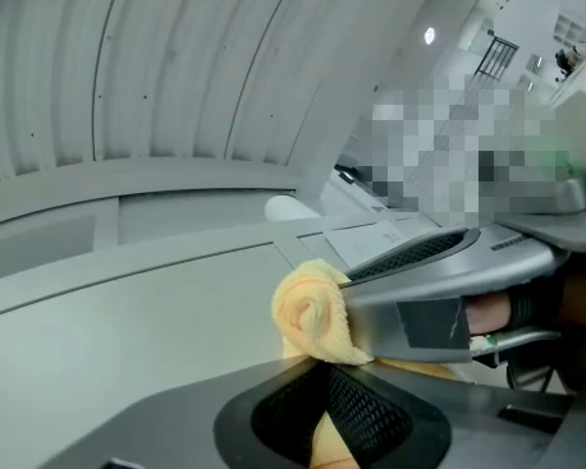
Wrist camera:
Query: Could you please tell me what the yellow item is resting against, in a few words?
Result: The gripper's jaws
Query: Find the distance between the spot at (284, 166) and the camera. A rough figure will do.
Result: 1501 millimeters
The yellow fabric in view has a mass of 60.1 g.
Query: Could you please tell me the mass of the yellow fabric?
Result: The yellow fabric has a mass of 60.1 g.
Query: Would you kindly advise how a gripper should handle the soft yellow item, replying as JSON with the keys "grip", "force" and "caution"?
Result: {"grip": "pinch a thick fold between the jaws", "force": "gentle but firm", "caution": "keep loose ends from snagging on nearby parts"}
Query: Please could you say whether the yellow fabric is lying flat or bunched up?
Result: Bunched up
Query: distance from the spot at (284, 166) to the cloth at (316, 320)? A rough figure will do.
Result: 1541 millimeters
